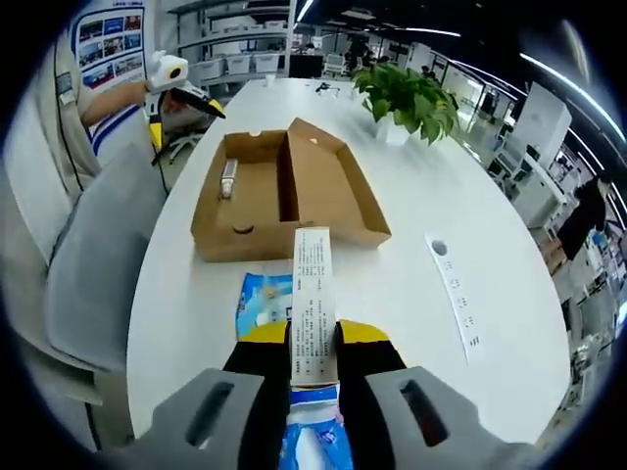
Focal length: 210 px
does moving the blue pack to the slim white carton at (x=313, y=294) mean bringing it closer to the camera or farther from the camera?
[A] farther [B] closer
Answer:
B
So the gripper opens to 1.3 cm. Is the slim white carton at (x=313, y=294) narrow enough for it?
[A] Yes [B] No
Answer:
B
